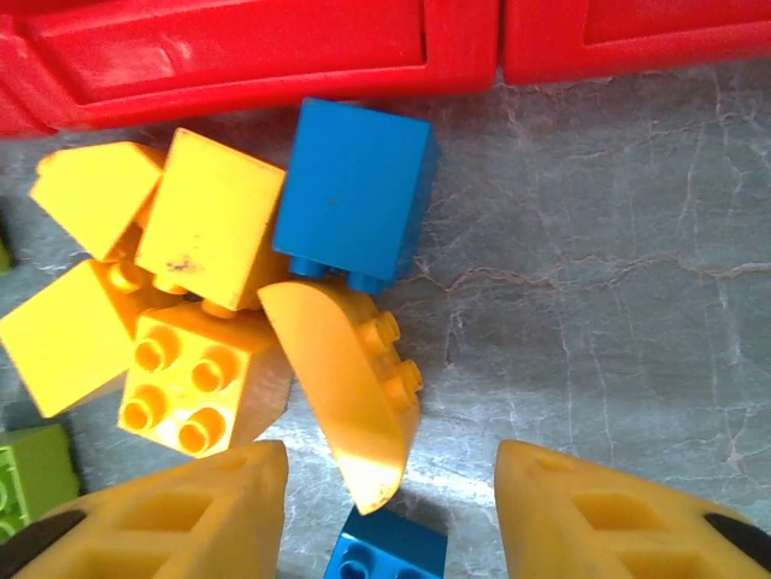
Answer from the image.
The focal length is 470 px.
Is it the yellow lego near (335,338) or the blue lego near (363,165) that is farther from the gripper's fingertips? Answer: the blue lego
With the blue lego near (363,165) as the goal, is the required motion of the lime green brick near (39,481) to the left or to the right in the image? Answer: right
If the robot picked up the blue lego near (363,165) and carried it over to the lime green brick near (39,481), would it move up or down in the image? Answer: down
